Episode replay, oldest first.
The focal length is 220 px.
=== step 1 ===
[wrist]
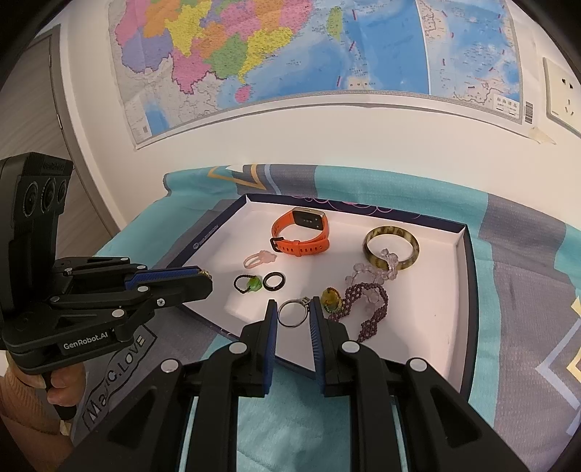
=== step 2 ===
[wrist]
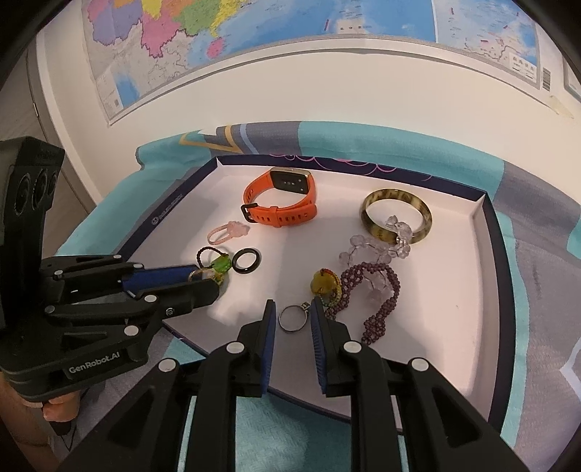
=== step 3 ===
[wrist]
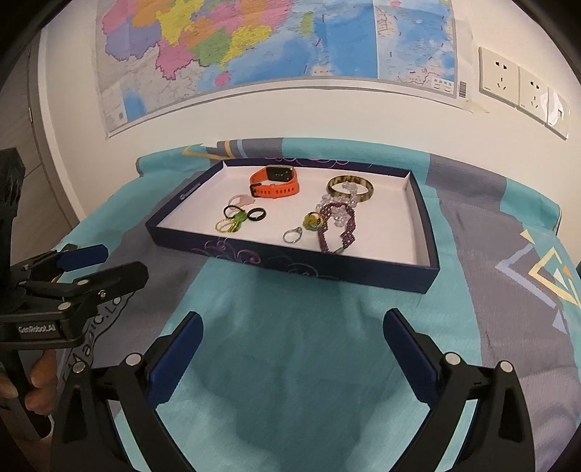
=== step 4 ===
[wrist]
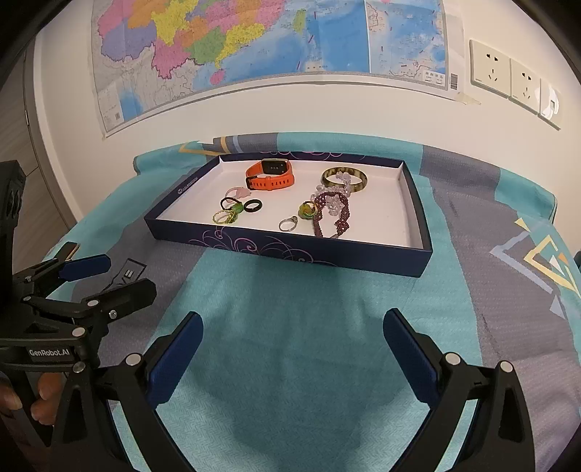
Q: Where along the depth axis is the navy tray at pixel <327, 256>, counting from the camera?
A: 0.177 metres
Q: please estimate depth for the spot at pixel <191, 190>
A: 0.290 metres
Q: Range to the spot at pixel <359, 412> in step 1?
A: 0.048 metres
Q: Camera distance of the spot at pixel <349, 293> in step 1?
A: 0.181 metres
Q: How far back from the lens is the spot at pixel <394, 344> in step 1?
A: 0.151 metres
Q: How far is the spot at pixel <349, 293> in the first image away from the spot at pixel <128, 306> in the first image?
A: 0.162 metres
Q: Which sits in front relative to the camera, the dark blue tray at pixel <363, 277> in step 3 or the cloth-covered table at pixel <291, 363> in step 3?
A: the cloth-covered table
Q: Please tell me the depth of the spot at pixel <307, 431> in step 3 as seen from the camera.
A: 0.098 metres
